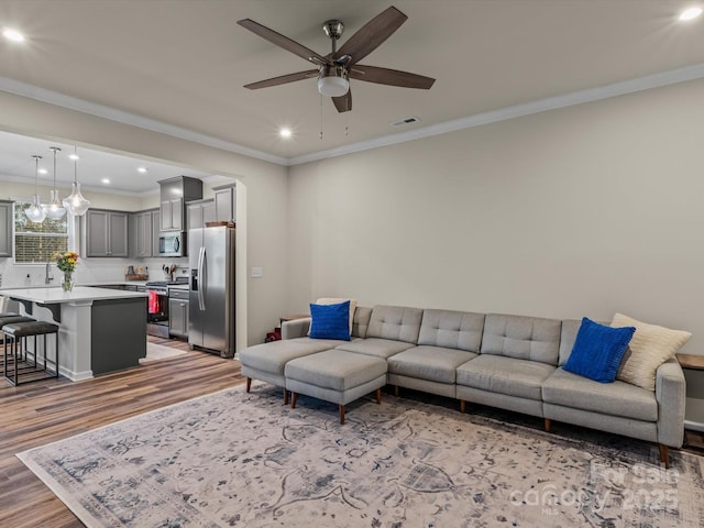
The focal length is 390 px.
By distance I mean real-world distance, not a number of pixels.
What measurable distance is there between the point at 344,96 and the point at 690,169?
9.28ft

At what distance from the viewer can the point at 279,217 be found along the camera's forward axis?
5766 mm

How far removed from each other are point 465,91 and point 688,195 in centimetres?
200

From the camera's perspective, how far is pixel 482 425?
128 inches

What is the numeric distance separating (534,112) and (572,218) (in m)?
1.11

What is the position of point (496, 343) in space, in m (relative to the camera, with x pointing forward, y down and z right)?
(3.77, 0.77, 1.40)

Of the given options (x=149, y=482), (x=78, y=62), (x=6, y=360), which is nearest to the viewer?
(x=149, y=482)

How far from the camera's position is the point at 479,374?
10.7 feet

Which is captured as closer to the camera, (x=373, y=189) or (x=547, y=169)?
(x=547, y=169)

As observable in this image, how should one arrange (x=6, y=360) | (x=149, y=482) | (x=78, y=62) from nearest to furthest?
(x=149, y=482) < (x=78, y=62) < (x=6, y=360)

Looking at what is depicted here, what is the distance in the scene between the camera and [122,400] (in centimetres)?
380

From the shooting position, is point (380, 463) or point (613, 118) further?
point (613, 118)

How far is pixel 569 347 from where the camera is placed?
11.2ft

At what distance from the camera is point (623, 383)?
9.38ft

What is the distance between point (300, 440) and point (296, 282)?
3.06 meters

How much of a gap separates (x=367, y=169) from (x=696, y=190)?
10.7 feet

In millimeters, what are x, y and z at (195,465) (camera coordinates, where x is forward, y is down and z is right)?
(2602, 1345, -1044)

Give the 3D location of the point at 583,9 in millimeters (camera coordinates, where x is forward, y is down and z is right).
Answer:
(2367, -1544, 1404)

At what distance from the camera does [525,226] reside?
390 centimetres

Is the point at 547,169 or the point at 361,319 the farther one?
the point at 361,319

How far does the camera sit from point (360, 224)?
16.9ft

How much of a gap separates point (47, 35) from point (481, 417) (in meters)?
4.35

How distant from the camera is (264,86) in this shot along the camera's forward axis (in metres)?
2.63
